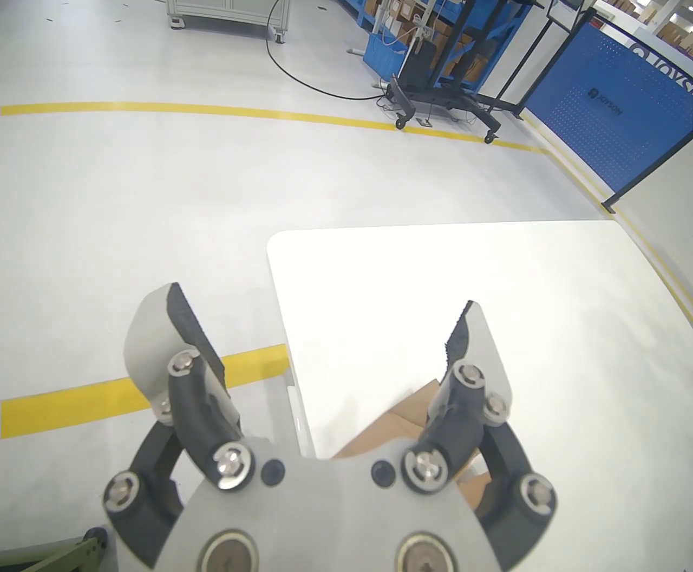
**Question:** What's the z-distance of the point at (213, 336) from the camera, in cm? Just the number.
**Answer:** 83.0

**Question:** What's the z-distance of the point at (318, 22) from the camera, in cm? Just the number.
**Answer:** 281.0

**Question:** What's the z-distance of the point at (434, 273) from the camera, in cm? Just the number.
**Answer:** 36.3

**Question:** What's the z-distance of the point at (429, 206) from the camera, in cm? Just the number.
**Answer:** 150.9

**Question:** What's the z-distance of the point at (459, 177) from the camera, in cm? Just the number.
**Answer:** 178.3

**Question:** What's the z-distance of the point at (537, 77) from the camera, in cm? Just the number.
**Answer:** 263.2

